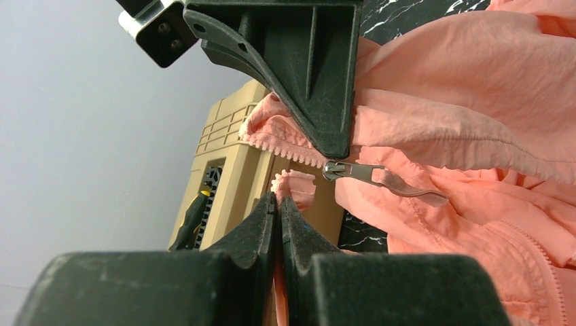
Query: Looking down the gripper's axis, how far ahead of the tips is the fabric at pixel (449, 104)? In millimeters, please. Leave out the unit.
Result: 51
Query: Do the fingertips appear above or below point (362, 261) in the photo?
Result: above
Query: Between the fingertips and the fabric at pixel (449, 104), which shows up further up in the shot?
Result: the fabric at pixel (449, 104)
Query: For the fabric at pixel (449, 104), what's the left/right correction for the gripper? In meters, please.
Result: right 0.097
